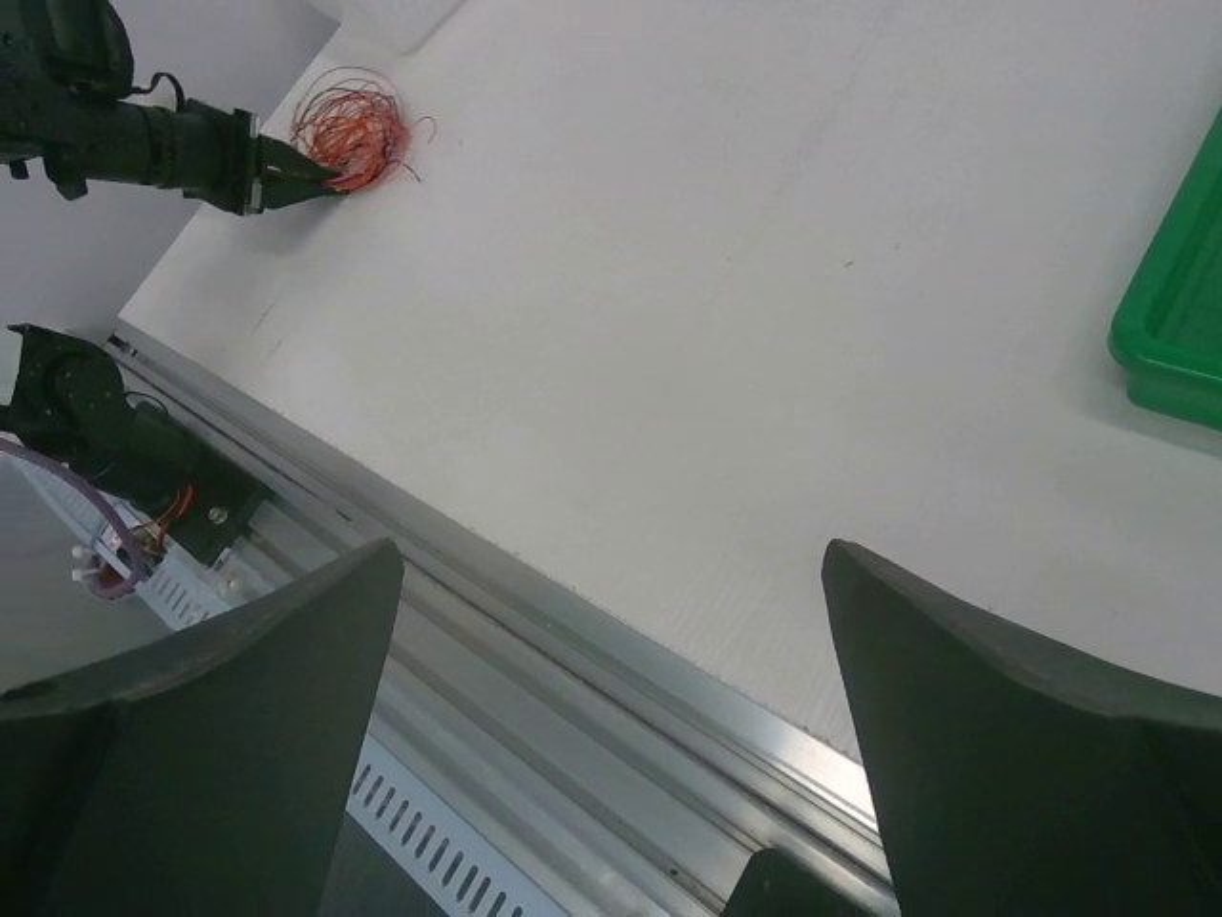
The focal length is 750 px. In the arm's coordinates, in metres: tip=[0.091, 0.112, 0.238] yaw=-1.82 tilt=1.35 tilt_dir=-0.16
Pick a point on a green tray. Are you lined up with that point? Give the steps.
Green tray: pixel (1190, 253)
Going straight down, the gripper lands at: (815, 701)
Offset right in the picture ≈ 0.184 m
Offset up in the picture ≈ 0.170 m
Picture right, in the arm's axes = (cos(yaw), sin(yaw)) = (cos(-1.82), sin(-1.82)) = (-0.247, -0.969)
Picture up, in the arm's axes = (-sin(yaw), cos(yaw)) = (0.969, -0.247)
Move = offset right * picture right + offset up * picture up = 0.184 * (-0.247, -0.969) + 0.170 * (0.969, -0.247) = (0.119, -0.220) m
Target = tip + move = (0.091, 0.112) + (0.119, -0.220) = (0.210, -0.108) m
Distance to move = sqrt(0.119^2 + (-0.220)^2) = 0.250 m
Lined up (within 0.02 m)? 0.250 >= 0.02, so no
